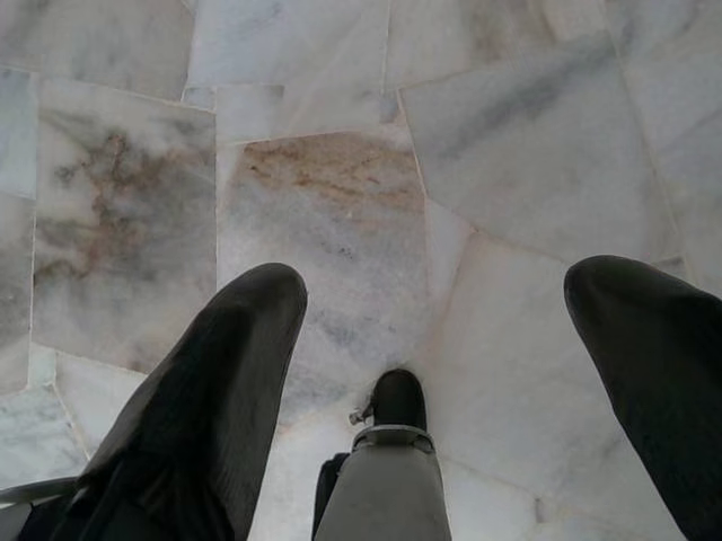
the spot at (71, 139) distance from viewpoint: 74.8 centimeters
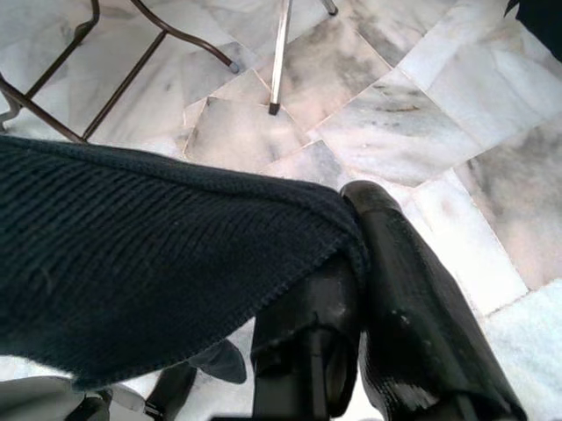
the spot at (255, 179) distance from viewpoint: 6.8 centimeters
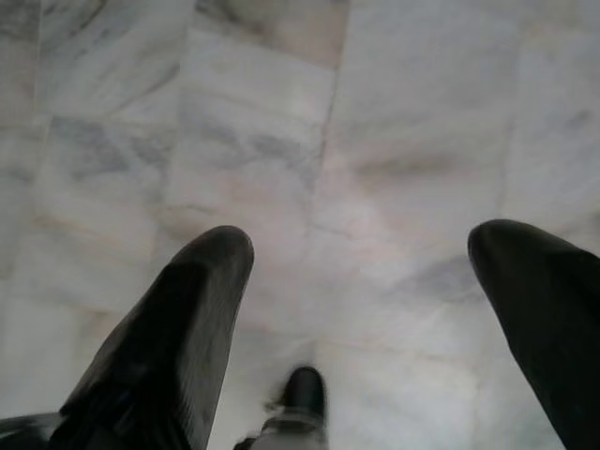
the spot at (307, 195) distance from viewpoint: 67.8 centimeters
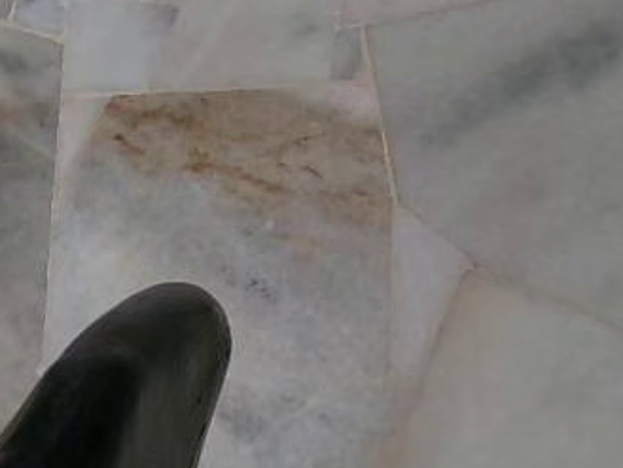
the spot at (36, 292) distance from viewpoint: 71.1 centimeters
